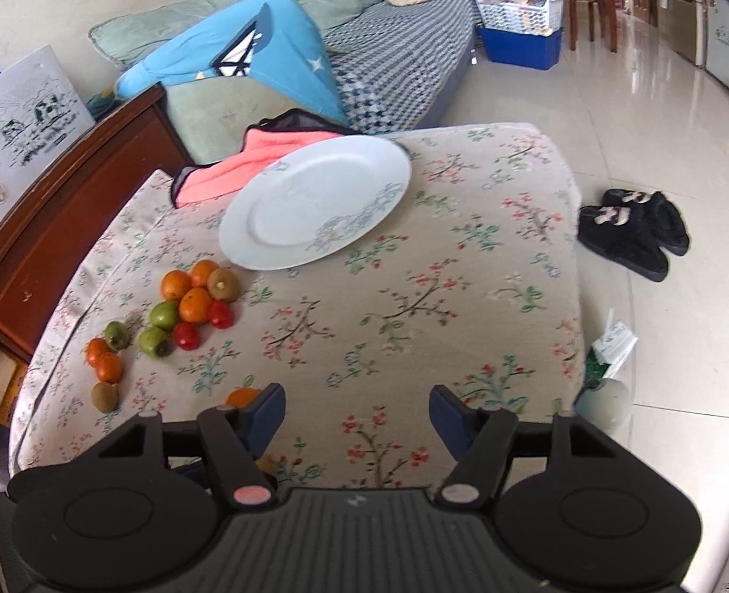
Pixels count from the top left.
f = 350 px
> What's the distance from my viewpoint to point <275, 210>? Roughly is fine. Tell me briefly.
Point <275, 210> lies at roughly 14 inches from the camera.
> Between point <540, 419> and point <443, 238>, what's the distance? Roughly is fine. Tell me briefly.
The 3D distance between point <540, 419> and point <443, 238> comes to 6 inches.
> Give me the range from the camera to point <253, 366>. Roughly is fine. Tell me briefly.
The distance between the lens and point <253, 366> is 10 inches.
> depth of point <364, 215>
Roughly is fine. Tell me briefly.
The camera sees point <364, 215> at a depth of 12 inches.
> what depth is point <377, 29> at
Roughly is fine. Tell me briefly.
From the lens, point <377, 29> is about 32 inches away.
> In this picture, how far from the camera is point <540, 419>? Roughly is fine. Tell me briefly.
Relative to the camera, point <540, 419> sits at a depth of 7 inches.
